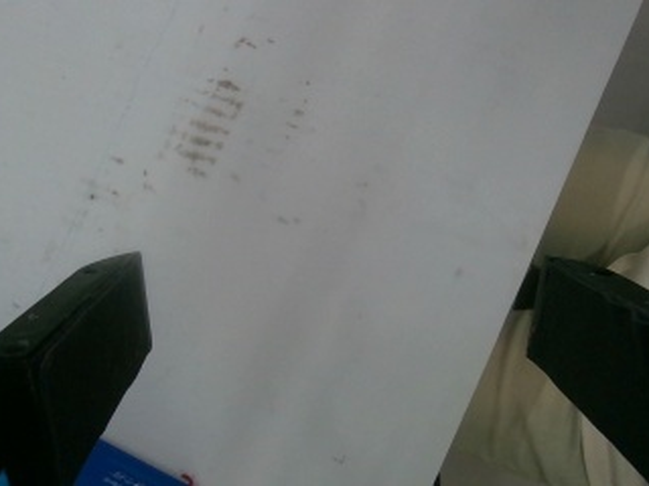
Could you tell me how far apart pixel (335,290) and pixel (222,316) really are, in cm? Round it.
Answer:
Somewhere around 8 cm.
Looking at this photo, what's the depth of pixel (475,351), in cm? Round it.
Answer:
It's about 29 cm away.
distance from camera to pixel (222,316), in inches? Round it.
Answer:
Pixel (222,316) sits about 12 in away.
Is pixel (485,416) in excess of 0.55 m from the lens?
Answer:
no
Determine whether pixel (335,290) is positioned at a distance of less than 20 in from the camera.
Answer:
yes
